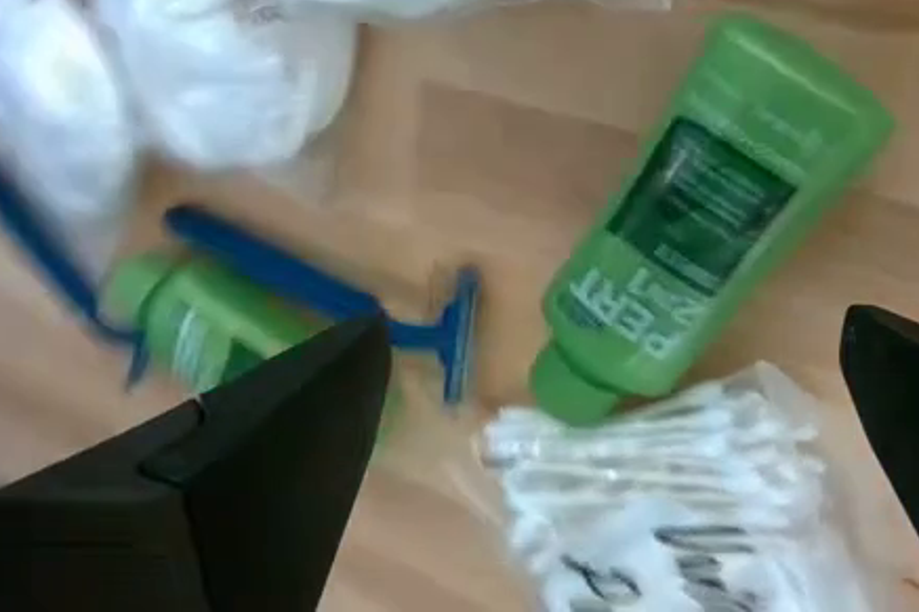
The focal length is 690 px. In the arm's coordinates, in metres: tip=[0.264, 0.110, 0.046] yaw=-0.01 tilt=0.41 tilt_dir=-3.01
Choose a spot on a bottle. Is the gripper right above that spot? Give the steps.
Bottle: at (772, 131)
Going straight down, the gripper lands at: (675, 277)
Offset right in the picture ≈ 0.015 m
Offset up in the picture ≈ 0.029 m
Picture right, in the arm's axes = (cos(yaw), sin(yaw)) = (cos(-0.01), sin(-0.01)) = (1.000, -0.010)
Picture up, in the arm's axes = (-sin(yaw), cos(yaw)) = (0.010, 1.000)
Move = offset right × picture right + offset up × picture up = 0.015 × (1.000, -0.010) + 0.029 × (0.010, 1.000) = (0.015, 0.029) m
Goal = tip + move = (0.264, 0.110) + (0.015, 0.029) = (0.279, 0.139) m
Distance to move = √(0.015² + 0.029²) = 0.033 m
Lined up (within 0.02 m)? 0.033 ≥ 0.02, so no
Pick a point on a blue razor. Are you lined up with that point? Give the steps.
Blue razor: at (213, 234)
Going straight down, the gripper lands at: (675, 277)
Offset right in the picture ≈ -0.153 m
Offset up in the picture ≈ -0.028 m, after correcting for the viewing angle (in raw pixels, the point is above the landing spot)
Picture right, in the arm's axes = (cos(yaw), sin(yaw)) = (cos(-0.01), sin(-0.01)) = (1.000, -0.010)
Picture up, in the arm's axes = (-sin(yaw), cos(yaw)) = (0.010, 1.000)
Move = offset right × picture right + offset up × picture up = -0.153 × (1.000, -0.010) + (-0.028) × (0.010, 1.000) = (-0.153, -0.026) m
Goal = tip + move = (0.264, 0.110) + (-0.153, -0.026) = (0.111, 0.084) m
Distance to move = √((-0.153)² + (-0.026)²) = 0.155 m
Lined up (within 0.02 m)? 0.155 ≥ 0.02, so no
